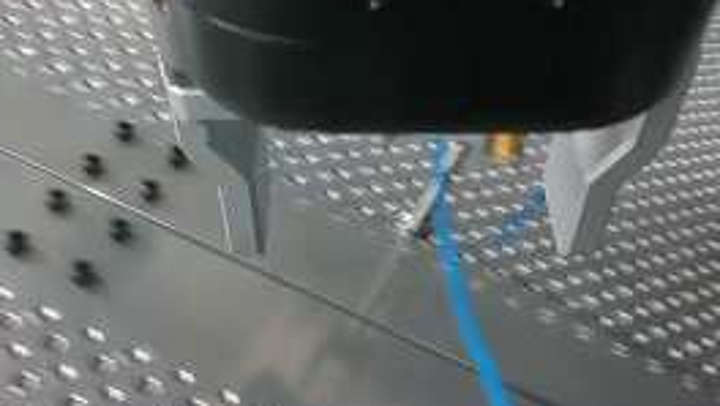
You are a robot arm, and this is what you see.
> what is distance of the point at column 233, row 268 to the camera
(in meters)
0.379
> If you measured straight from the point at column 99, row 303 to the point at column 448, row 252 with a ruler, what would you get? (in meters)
0.181
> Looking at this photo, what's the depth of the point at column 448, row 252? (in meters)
0.435
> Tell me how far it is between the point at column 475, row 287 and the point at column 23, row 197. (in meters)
0.222
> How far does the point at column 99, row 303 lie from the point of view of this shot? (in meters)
0.341
